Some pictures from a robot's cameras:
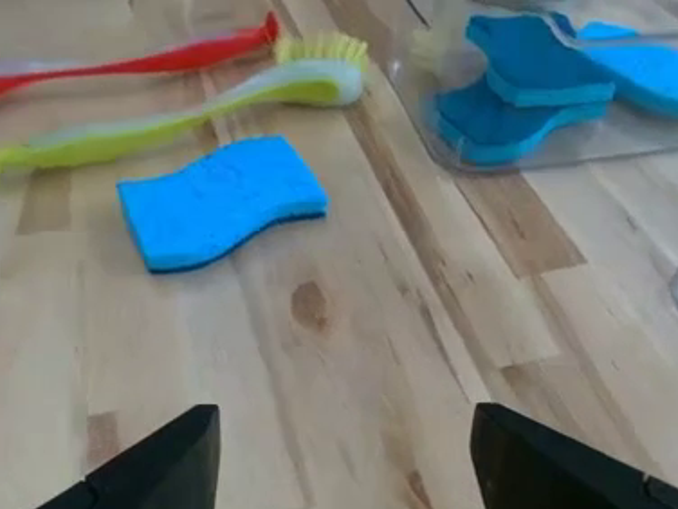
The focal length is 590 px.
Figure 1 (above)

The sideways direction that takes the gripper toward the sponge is left.
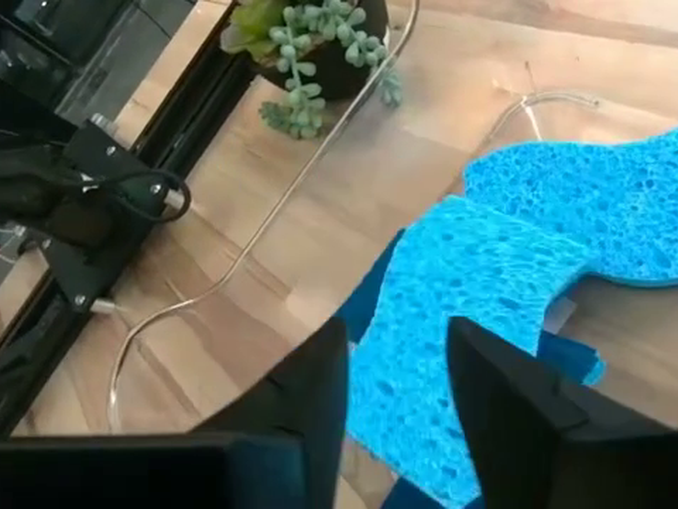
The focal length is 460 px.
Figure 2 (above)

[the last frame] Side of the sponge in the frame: right.
